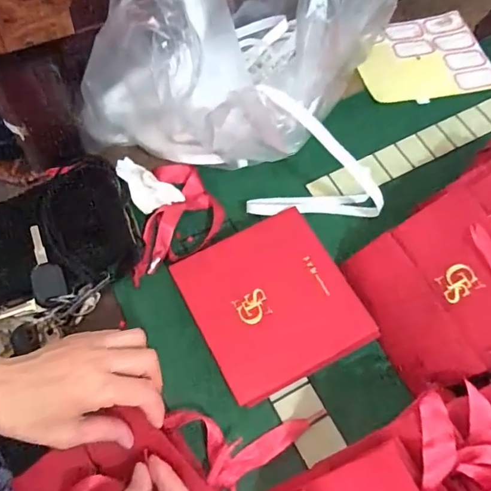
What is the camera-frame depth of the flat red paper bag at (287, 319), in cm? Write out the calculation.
Opposite edges: (235, 233), (311, 373)
True span parallel to the image plane ~ 14.7 cm
Span in the image = sqrt((311 - 235)**2 + (373 - 233)**2) = 159 px
Focal length ~ 450 px
Depth = focal length * true span / span in the image = 450 * 14.7 / 159 = 41.6 cm
